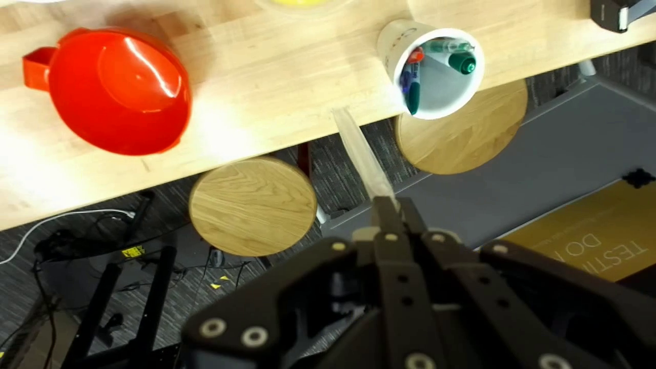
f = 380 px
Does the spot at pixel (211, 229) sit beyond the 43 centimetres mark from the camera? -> yes
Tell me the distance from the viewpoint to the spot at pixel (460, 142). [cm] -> 94.4 centimetres
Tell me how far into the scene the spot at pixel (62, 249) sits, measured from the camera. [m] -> 1.715 metres
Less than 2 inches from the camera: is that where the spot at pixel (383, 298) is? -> no
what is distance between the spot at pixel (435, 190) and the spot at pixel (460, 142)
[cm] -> 47.4 centimetres
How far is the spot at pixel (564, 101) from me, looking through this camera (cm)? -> 137.6 centimetres
